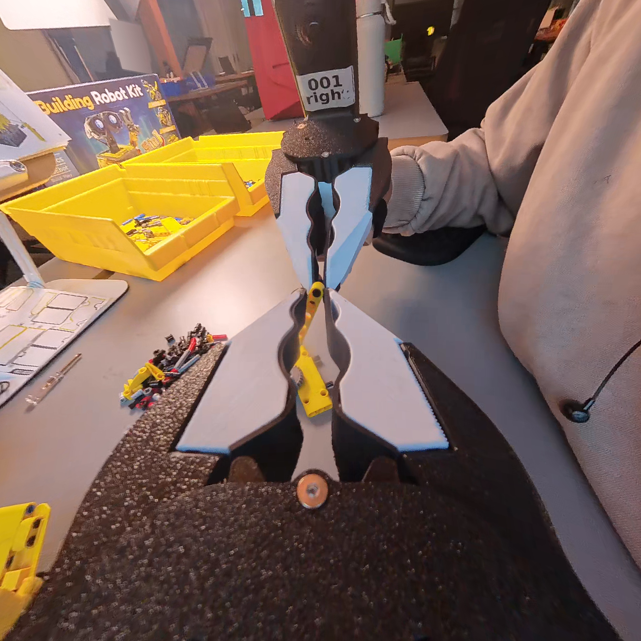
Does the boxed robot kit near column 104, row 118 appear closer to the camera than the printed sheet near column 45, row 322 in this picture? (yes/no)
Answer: No.
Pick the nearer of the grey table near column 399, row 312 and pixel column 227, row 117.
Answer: grey table near column 399, row 312
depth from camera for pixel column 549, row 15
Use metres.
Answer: 2.964
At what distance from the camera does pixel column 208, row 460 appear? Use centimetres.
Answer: 6.1
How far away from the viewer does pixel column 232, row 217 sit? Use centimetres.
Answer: 50.6
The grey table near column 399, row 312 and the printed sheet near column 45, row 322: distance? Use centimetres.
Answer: 43.8
